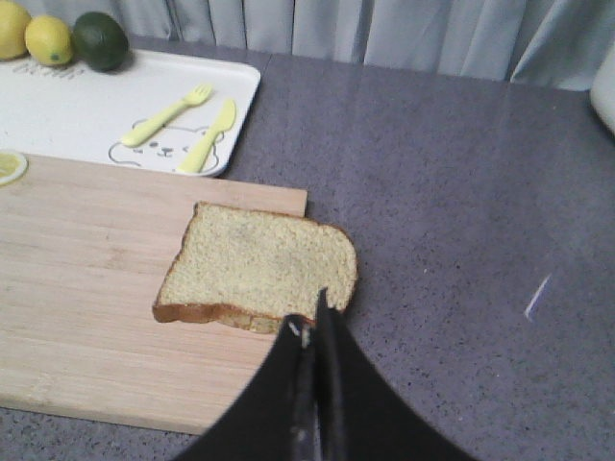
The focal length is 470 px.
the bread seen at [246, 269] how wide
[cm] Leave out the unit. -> 13.9
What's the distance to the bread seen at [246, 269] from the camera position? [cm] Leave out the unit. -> 36.2
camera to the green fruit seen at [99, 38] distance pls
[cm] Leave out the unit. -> 59.6
